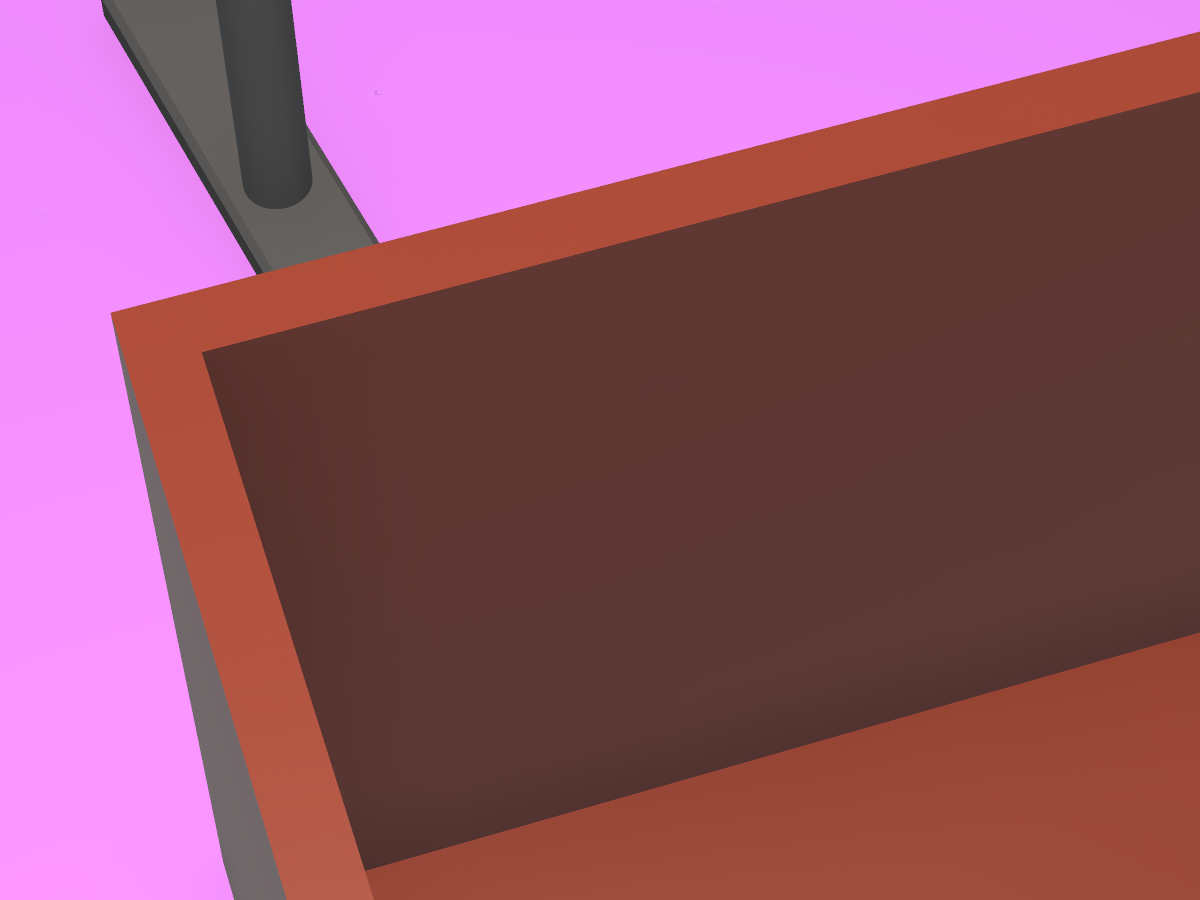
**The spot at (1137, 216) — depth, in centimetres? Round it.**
73 centimeters.

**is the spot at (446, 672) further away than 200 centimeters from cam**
No.

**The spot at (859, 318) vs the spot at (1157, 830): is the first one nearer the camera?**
Yes.

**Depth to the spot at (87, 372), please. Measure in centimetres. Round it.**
94 centimeters.

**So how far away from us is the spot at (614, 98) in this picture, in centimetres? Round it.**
98 centimeters.

